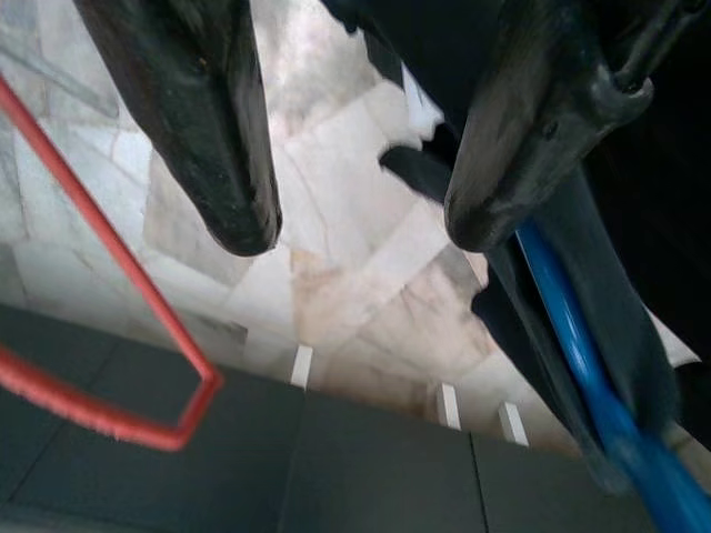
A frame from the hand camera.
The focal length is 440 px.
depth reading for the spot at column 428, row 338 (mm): 1135
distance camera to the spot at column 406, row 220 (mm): 948
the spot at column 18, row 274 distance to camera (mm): 1072
